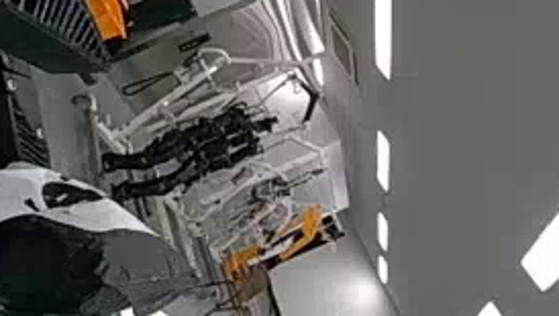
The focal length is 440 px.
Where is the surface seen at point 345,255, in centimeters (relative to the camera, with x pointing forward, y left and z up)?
(865.2, -129.6, -193.6)

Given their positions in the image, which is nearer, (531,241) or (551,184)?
(551,184)

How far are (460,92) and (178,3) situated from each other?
3225 mm

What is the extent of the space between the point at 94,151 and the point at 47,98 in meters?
0.467

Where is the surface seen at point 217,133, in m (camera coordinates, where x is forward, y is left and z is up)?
(3.234, 0.455, 0.174)

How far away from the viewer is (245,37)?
5.077 meters

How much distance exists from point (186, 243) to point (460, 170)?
2.812 m

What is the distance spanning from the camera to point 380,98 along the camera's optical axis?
523.0 cm

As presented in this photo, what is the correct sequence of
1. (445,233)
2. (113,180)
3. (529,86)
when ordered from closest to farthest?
(529,86) → (113,180) → (445,233)

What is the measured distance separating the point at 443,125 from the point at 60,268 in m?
4.121

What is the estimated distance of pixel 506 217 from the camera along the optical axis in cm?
348.2

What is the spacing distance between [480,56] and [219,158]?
196.5 centimetres

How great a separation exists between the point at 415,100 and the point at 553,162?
1.798 m

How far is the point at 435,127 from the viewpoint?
4124 millimetres

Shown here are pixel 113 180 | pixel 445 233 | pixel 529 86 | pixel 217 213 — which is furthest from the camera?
pixel 217 213

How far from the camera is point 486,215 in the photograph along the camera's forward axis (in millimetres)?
3796

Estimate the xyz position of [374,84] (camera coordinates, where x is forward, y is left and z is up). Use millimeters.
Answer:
(5250, -1099, 849)

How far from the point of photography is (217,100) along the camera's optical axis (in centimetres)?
427.5

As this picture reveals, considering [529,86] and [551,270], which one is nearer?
[529,86]

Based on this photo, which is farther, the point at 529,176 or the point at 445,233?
the point at 445,233

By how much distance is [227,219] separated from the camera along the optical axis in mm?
5505

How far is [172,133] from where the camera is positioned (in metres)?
3.222

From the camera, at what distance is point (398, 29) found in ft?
13.475
